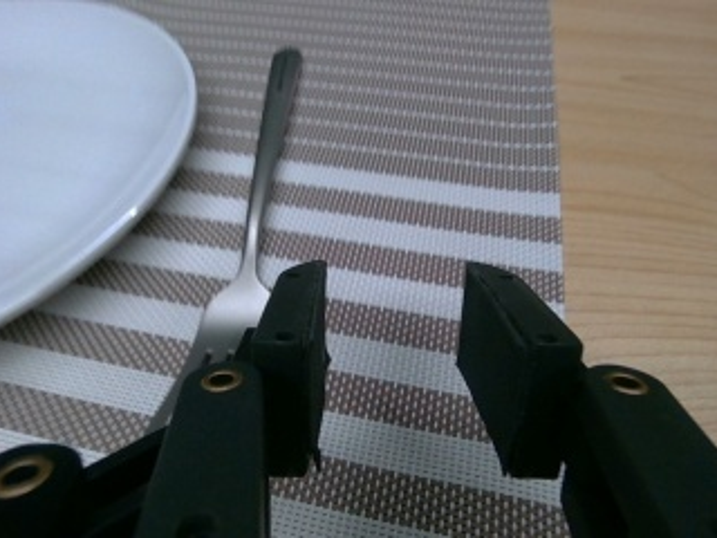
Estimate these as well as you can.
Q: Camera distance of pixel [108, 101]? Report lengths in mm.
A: approximately 199 millimetres
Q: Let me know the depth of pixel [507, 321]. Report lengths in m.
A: approximately 0.078 metres
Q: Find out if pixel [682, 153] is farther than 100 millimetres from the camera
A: yes
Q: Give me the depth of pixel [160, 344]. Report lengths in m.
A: approximately 0.139 metres
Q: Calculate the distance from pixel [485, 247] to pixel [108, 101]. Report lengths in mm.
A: approximately 162 millimetres
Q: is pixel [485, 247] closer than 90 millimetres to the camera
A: no
